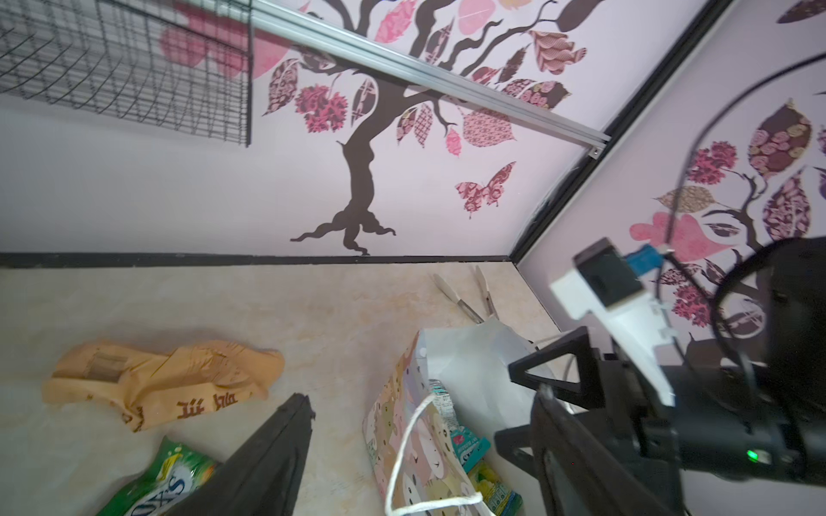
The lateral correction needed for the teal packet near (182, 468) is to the left.
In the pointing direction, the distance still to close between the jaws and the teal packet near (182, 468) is 13.5 centimetres.
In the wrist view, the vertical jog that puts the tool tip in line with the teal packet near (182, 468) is 28.3 centimetres down.
